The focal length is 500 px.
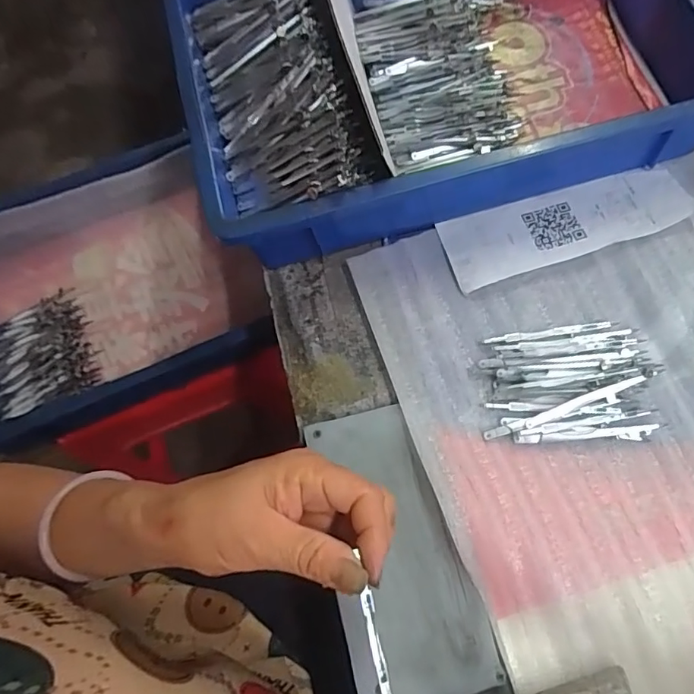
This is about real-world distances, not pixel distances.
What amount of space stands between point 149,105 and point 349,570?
5.259 ft

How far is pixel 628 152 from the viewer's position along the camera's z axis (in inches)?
15.08

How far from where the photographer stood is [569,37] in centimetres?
47.9

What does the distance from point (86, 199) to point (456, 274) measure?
19.49 inches

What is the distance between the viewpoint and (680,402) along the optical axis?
334 millimetres

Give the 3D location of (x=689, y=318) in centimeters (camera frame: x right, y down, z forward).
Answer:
(27.0, -2.2, 35.0)

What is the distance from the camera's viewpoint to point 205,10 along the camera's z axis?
0.487m

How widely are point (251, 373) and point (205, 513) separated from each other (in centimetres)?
38.8

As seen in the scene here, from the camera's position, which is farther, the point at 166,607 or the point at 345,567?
the point at 166,607

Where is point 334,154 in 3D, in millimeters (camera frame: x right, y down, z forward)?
(-4, -137, 376)

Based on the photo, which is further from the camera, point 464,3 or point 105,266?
point 105,266

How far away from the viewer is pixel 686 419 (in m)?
0.327

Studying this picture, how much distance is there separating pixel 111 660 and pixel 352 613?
13.1 cm

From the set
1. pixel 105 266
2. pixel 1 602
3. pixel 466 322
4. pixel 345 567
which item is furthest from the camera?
pixel 105 266

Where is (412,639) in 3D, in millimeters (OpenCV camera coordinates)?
(45, 190, 312)

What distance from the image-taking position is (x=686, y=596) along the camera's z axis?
0.284 meters

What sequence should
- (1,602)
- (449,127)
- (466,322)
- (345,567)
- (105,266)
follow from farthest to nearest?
(105,266) > (449,127) > (466,322) > (1,602) > (345,567)

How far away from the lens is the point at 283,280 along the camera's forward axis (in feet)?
1.454

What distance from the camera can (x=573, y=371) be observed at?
34.5cm

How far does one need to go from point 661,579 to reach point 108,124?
1.759 meters

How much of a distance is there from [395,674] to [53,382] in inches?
18.86

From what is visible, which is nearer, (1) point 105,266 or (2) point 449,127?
(2) point 449,127

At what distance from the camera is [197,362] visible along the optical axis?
0.564 metres
